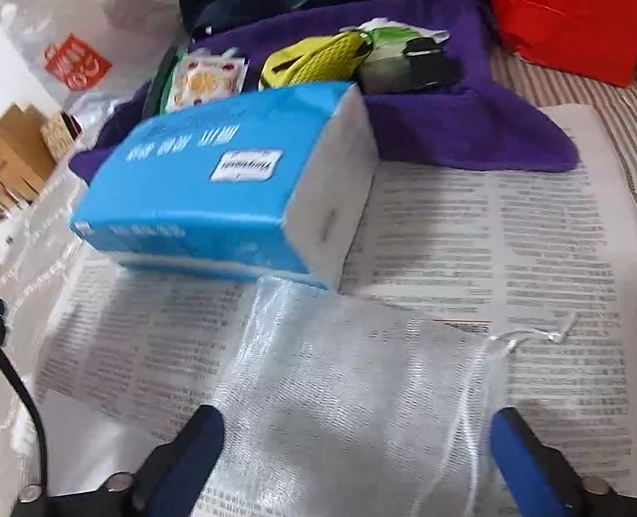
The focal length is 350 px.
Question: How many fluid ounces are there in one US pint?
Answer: 16 fluid ounces

Question: Which has the lower depth value, the blue tissue pack located at (230, 181) or the spot at (127, 305)?
Answer: That would be the blue tissue pack located at (230, 181).

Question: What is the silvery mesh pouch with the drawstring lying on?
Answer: Sheets of newspaper

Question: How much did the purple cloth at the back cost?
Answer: I can't tell its price from the photo.

Question: Ranking the printed sheet located at (523, 244) and the spot at (103, 233) by distance from the camera, which comes out farther?
Answer: The spot at (103, 233) is deeper.

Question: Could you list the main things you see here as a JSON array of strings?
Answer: ["blue and white package", "silvery drawstring pouch", "newspaper", "purple cloth", "yellow textured item", "small packet", "red item", "whitish plastic bag with red logo", "striped fabric", "black cable", "gripper fingers"]

